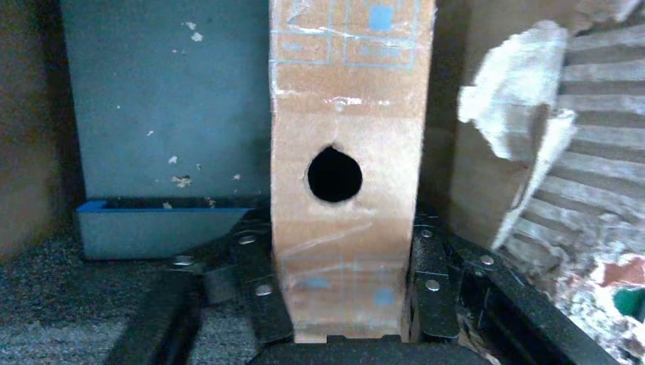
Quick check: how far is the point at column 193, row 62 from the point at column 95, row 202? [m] 0.123 m
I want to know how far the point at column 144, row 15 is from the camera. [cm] 20.9 cm
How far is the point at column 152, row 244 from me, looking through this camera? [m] 0.240 m
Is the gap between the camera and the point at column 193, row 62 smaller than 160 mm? no
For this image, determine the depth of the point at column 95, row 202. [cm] 23.6 cm
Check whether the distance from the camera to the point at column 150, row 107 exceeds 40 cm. no
